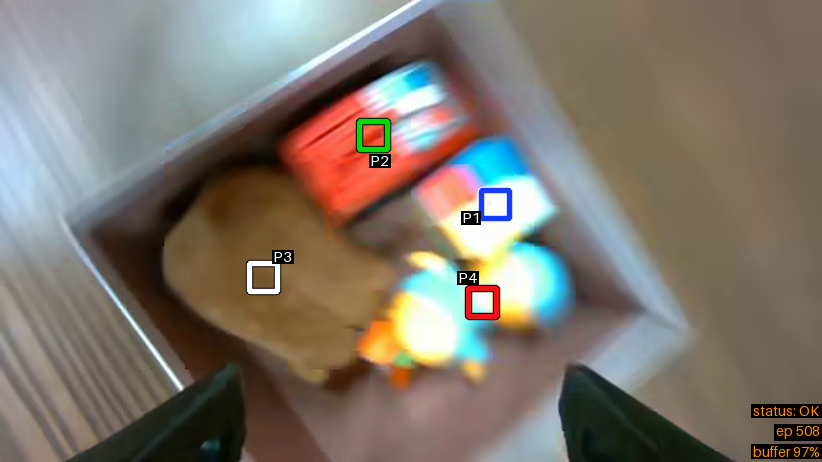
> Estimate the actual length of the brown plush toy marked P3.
It measures roughly 8.7 centimetres.
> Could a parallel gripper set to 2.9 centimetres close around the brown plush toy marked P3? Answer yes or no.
no
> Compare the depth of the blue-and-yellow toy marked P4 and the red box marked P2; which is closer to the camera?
The closer one is the red box.
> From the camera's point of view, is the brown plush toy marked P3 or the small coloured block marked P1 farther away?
The small coloured block is deeper.
